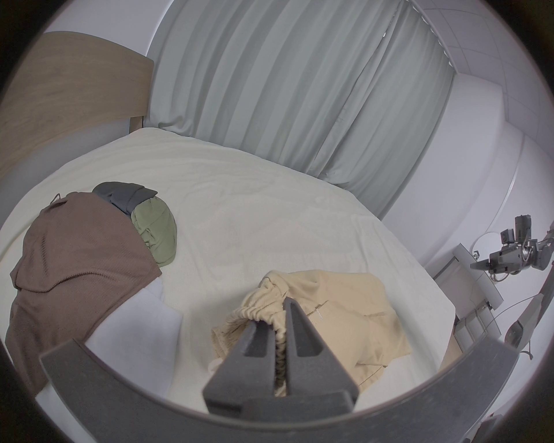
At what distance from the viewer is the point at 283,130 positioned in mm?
1041

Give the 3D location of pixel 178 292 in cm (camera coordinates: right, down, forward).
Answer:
(-15.2, 10.8, 19.1)

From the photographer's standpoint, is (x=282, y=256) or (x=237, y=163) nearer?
(x=282, y=256)

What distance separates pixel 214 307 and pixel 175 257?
116mm

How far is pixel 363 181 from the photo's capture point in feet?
4.79

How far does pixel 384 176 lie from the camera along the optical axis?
1453mm

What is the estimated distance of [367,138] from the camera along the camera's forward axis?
3.773ft

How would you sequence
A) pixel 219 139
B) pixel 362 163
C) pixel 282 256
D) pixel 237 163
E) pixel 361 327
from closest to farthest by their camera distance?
pixel 361 327 < pixel 282 256 < pixel 237 163 < pixel 219 139 < pixel 362 163

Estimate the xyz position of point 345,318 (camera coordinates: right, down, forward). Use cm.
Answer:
(10.9, 15.3, 19.8)

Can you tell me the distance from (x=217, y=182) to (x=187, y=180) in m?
0.10

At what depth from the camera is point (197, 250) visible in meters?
0.27

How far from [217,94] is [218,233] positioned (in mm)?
1031

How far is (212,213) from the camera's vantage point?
0.36m

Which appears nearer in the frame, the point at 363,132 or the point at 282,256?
the point at 282,256

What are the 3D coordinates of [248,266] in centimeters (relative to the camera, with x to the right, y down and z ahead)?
(-5.8, 8.8, 28.8)

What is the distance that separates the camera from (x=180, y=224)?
0.29 meters

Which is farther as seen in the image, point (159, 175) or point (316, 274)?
point (159, 175)

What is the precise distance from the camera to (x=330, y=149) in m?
1.17

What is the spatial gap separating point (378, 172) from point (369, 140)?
16.59 inches

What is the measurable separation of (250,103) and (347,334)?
4.077 ft

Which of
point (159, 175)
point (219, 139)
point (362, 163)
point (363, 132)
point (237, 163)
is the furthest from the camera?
point (362, 163)

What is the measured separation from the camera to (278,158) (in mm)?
1173

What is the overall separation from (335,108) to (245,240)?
1.28m
